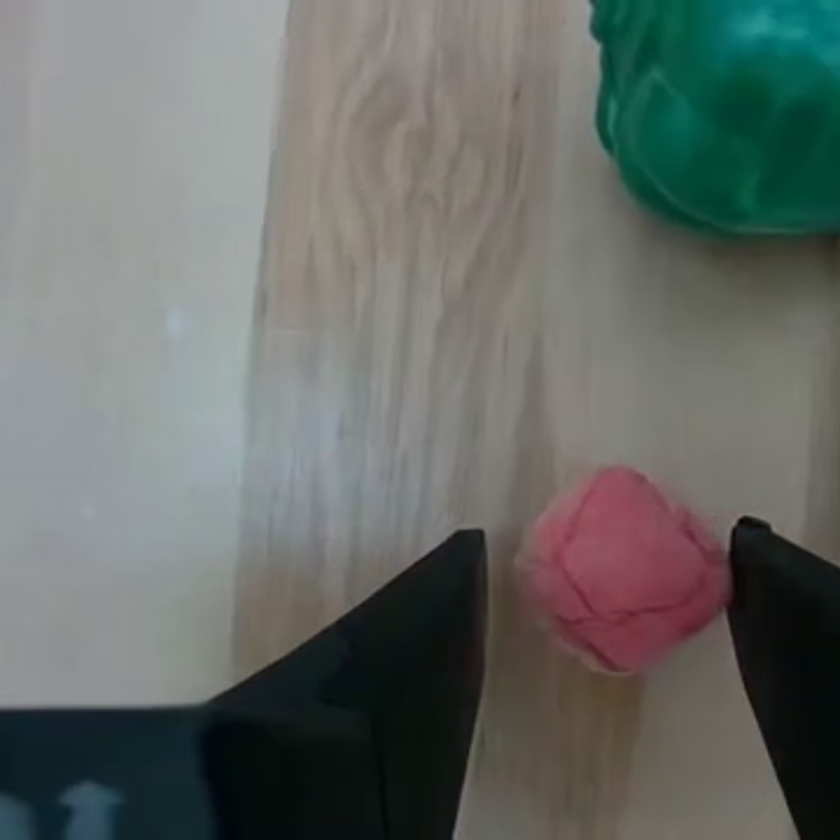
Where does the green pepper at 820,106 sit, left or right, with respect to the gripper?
right
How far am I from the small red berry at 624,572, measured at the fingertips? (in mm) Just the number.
13
